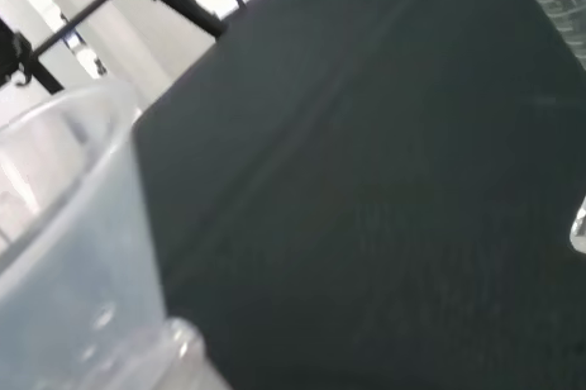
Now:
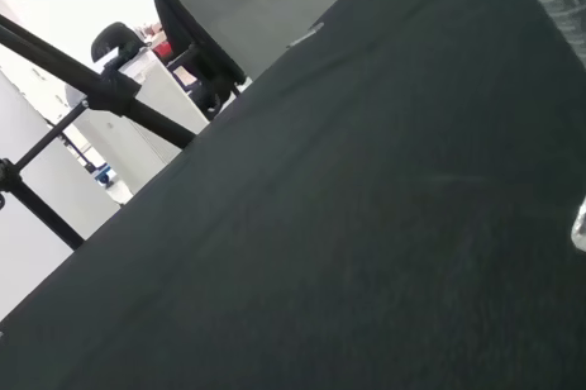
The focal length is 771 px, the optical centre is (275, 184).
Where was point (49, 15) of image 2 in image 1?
out of view
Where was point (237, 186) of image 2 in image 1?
[303, 86]
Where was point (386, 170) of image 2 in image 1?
[477, 88]
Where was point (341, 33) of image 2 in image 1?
out of view
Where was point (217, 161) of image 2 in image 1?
[267, 57]
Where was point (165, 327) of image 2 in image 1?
[268, 215]
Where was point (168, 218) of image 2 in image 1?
[228, 111]
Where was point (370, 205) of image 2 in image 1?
[467, 121]
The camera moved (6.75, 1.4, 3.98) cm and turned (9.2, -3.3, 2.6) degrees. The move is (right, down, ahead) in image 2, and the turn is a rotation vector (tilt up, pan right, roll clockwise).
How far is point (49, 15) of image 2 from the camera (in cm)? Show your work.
Same point in image 1: out of view, so can't triangulate
Depth ≈ 655.7 cm
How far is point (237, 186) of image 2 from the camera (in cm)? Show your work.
Same point in image 1: (303, 86)
Lens distortion: small
With the camera's turn undone = (303, 86) rotated by (-9.2, 3.3, -2.6) degrees = (346, 208)
Disparity in x = 346 − 237 = 109 px
Pixels from centre = 346 − 275 = 71 px
Depth = (focal length × move right − pixels from centre × move ahead) ÷ disparity = (771 × 6.75 − 71 × 3.98) ÷ 109 = (5204.25 − 282.58) ÷ 109 = 4921.67 ÷ 109 = 45.2 cm
